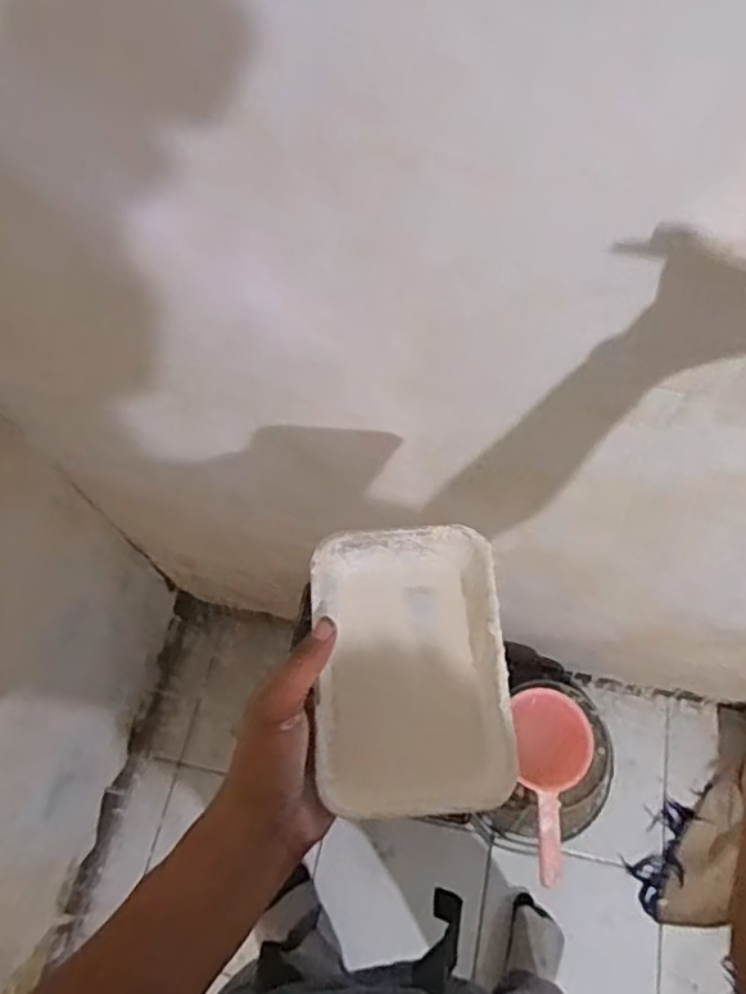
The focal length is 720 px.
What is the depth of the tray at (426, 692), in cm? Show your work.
Edges: (413, 528), (413, 819)
True size: about 18.8 cm
Size in pixels = 819 - 528 = 291 px
Depth = focal length * true size / size in pixels = 720 * 18.8 / 291 = 46.5 cm
